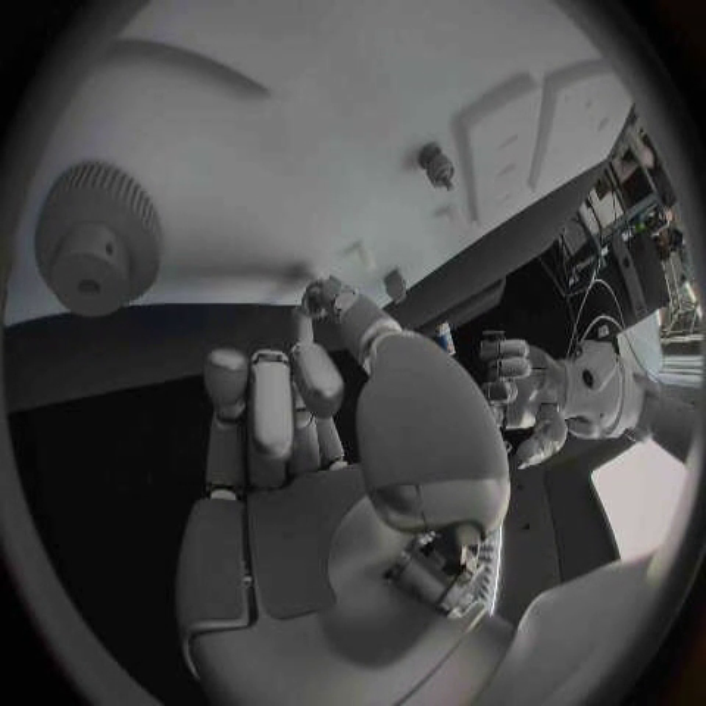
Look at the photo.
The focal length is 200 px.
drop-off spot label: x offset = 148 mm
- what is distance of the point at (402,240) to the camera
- approx. 0.148m
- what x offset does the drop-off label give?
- the label gives an x offset of 148 mm.
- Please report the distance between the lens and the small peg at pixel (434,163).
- approx. 0.075m
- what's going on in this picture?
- a fisheye view from a robot's wrist shows its jointed hand near a pale work surface with a gear on it, with another robot hand off to the right.
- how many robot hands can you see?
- two
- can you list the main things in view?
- robot hands, a toothed gear, a pale work surface, small parts, cables and cluttered shelving
